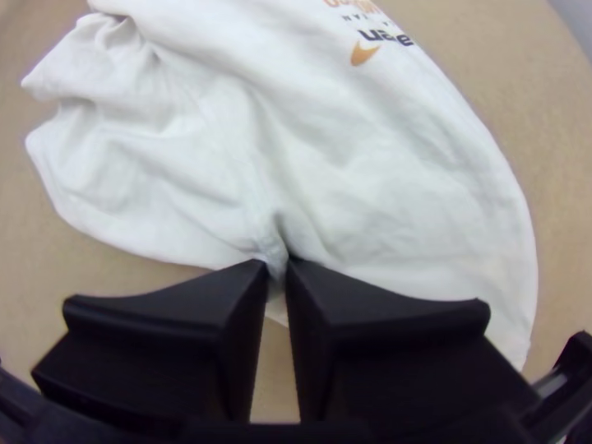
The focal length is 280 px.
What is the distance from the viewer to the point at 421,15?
0.140 meters

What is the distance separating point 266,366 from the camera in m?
0.137

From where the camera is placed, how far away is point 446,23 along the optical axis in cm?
14.0

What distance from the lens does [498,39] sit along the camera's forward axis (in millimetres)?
141

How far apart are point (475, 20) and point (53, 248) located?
0.347 m

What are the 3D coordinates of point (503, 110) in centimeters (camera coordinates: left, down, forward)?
(-14.1, -6.8, 14.0)

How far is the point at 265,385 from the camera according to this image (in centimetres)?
13.7

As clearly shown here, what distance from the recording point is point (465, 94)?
0.459ft

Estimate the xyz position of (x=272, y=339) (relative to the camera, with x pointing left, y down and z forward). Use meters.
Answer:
(0.011, 0.061, 0.137)

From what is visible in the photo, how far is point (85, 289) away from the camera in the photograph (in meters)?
0.136

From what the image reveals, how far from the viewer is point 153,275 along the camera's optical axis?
5.35 inches

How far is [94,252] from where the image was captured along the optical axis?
0.136 meters

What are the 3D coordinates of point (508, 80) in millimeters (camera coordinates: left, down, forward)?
(-156, -94, 141)
